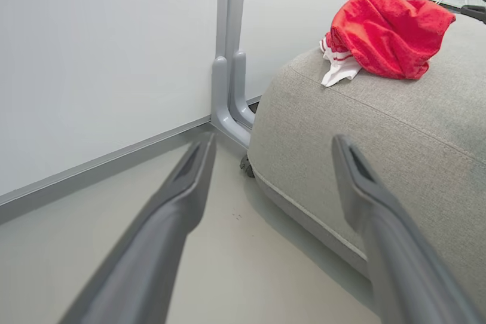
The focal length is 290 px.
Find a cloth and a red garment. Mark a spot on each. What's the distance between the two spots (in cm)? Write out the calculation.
Cloth: pixel (345, 66), depth ≈ 43.2 cm
Red garment: pixel (391, 27), depth ≈ 42.7 cm
Gap in the image plane ≈ 8.7 cm
Depth gap = 43.2 - 42.7 = 0.5 cm
Straight-line distance = √(gap in the image plane² + depth gap²) = √(8.7² + 0.5²) = 8.7 cm
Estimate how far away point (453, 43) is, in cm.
58.4
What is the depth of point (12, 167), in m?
0.471
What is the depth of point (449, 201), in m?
0.338
